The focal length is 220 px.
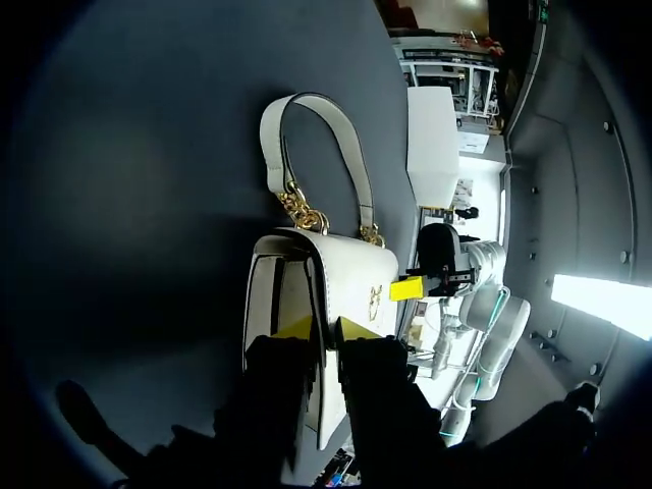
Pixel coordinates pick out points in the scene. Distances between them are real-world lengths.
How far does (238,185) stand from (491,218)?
6215 mm

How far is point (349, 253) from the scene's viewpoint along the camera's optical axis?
0.14 meters

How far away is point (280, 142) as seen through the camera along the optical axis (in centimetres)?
10.7

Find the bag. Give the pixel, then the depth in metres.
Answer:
(347, 275), 0.131 metres

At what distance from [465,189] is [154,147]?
6.20 m

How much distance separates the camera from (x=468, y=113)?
8.977 ft

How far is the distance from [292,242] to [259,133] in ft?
0.22

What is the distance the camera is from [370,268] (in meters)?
0.17

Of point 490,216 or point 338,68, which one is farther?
point 490,216

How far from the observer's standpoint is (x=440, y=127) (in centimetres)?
49.7

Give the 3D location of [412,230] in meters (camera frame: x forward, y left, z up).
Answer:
(0.788, -0.334, 0.048)

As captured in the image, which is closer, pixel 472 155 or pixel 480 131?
pixel 480 131

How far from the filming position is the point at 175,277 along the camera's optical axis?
0.08 m

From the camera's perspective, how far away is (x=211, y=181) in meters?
0.09

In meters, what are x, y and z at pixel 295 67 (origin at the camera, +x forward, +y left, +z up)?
(0.122, 0.022, 0.132)

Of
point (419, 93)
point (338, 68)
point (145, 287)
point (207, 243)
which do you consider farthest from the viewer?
point (419, 93)

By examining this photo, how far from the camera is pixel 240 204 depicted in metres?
0.11

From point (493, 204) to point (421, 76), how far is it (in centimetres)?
394.9
